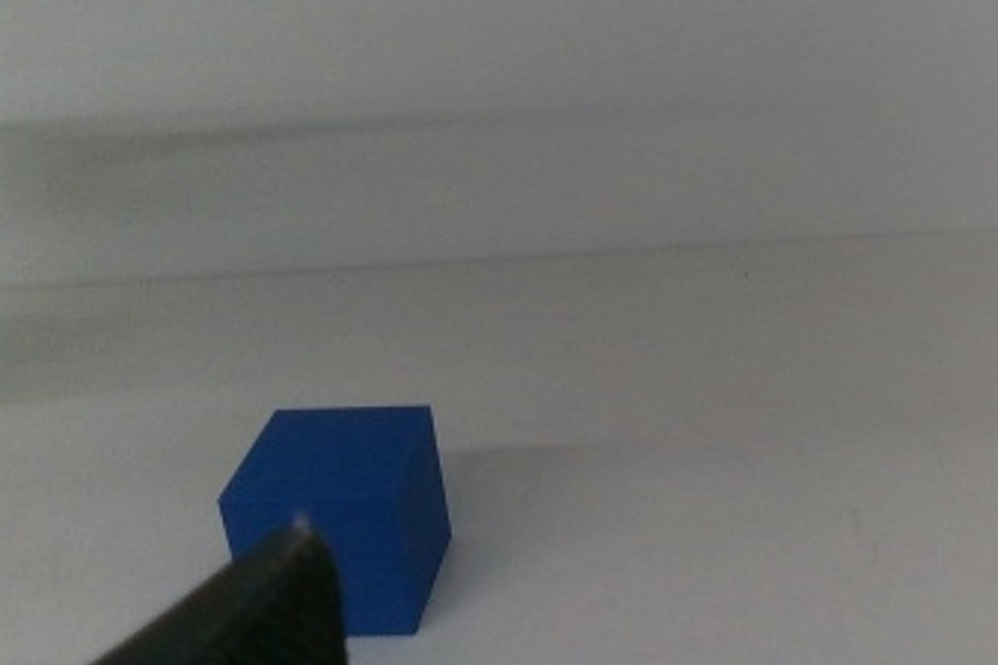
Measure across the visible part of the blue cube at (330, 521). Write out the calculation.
Real size ≈ 6.8 cm
Endpoints: (224, 521), (447, 521)
Apparent size = 447 − 224 = 223 px
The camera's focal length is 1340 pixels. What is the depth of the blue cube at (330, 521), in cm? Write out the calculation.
Depth = focal length × real size ÷ apparent size = 1340 × 6.8 ÷ 223 = 40.9 cm
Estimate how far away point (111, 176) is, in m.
0.65
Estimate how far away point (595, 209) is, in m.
0.66
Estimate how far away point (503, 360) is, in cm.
56.3
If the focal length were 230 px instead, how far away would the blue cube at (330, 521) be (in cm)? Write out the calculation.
Depth = focal length × real size ÷ apparent size = 230 × 6.8 ÷ 223 = 7.0 cm
